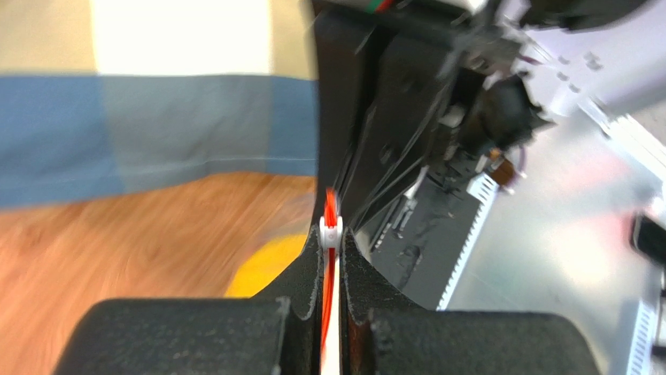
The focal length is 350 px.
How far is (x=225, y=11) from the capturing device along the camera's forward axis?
30.4 cm

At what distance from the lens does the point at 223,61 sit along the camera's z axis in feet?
0.988

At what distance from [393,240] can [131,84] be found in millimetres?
347

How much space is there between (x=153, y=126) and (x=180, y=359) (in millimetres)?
304

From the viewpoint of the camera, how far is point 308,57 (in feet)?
1.148

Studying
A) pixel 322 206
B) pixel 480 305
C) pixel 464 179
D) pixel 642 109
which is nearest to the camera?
pixel 322 206

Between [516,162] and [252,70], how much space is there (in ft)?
1.530

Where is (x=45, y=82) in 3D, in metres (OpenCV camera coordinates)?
(-0.216, -0.079, 0.259)

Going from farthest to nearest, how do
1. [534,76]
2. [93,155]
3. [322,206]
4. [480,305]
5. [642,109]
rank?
[642,109], [480,305], [534,76], [93,155], [322,206]

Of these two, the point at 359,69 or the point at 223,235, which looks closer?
the point at 359,69

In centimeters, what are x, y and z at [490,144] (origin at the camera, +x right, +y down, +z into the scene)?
(22.7, -6.2, 49.7)

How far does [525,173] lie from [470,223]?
157 mm

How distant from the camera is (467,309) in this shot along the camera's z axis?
0.108ft

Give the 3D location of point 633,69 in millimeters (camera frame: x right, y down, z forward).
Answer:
(309, -121, 352)

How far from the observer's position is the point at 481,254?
0.510 meters

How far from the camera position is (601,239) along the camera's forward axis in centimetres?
60.2

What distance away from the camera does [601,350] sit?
536 mm

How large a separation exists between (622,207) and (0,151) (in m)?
0.885

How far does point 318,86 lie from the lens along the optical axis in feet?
0.449

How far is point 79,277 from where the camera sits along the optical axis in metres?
0.347

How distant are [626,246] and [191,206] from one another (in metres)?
0.733

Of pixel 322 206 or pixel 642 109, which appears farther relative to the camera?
pixel 642 109

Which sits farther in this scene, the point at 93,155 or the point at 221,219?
the point at 221,219
